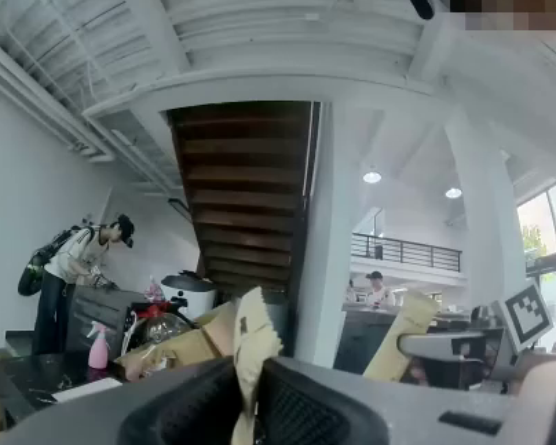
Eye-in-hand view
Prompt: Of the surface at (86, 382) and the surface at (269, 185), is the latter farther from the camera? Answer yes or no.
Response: Yes

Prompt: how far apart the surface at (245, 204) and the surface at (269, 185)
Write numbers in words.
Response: Thirty-four centimetres

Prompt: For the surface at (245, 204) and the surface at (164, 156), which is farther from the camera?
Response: The surface at (164, 156)

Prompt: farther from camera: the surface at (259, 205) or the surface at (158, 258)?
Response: The surface at (158, 258)

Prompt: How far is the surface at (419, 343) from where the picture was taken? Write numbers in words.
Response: Twenty-one centimetres

